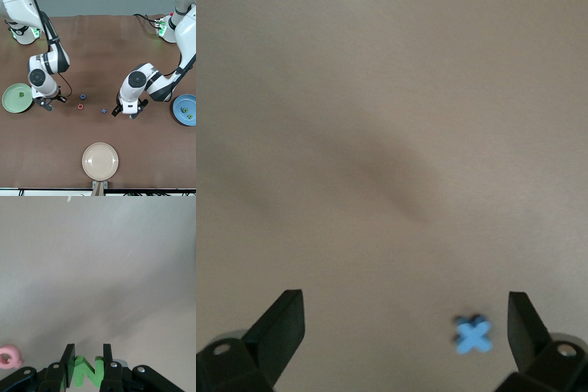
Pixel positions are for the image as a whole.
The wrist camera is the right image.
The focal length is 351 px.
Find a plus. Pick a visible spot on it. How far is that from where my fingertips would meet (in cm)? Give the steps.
Where the fingertips would meet: pixel (405, 311), depth ≈ 16.4 cm
Plus: pixel (475, 334), depth ≈ 24.5 cm
Forward = object depth - fingertip depth = 24.5 - 16.4 = 8.1 cm
Right of the fingertips ≈ 4.3 cm
Down from the fingertips ≈ 4.7 cm
Straight-line distance = sqrt(forward^2 + right^2 + down^2) = sqrt(8.1^2 + 4.3^2 + 4.7^2) = 10.3 cm
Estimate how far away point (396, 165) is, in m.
0.23
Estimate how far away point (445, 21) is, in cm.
21.2
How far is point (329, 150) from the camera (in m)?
0.22
